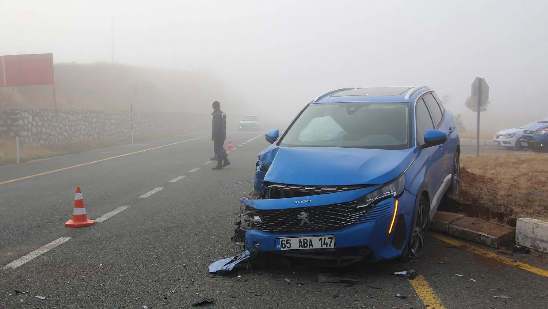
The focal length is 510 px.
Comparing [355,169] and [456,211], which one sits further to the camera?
[456,211]

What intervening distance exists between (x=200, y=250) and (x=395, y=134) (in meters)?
2.54

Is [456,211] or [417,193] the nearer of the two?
[417,193]

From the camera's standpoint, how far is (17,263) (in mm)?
5219

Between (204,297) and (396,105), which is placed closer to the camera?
(204,297)

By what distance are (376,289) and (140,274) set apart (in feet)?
7.19

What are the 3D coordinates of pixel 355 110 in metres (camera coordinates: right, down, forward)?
(1.01, -0.54, 6.28)

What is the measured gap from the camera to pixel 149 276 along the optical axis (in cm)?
477

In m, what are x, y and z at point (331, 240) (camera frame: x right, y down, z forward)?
(0.50, 0.75, 4.45)

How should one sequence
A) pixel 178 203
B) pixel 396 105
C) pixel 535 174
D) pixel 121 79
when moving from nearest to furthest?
1. pixel 396 105
2. pixel 178 203
3. pixel 535 174
4. pixel 121 79

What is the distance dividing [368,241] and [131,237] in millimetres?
3208

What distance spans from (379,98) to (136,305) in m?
3.87

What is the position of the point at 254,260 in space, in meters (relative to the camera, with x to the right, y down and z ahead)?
(-0.19, 1.04, 4.97)

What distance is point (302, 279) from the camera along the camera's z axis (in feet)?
15.2

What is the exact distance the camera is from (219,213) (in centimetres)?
768

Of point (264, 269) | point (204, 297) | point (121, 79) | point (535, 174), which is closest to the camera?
point (204, 297)

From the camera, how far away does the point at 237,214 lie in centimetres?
733

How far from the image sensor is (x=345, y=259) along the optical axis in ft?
15.0

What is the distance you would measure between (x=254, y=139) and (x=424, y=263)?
24575 millimetres

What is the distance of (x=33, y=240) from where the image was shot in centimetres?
618

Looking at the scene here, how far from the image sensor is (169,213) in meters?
7.78

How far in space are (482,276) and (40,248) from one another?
4.73 metres

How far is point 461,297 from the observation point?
4.10 metres
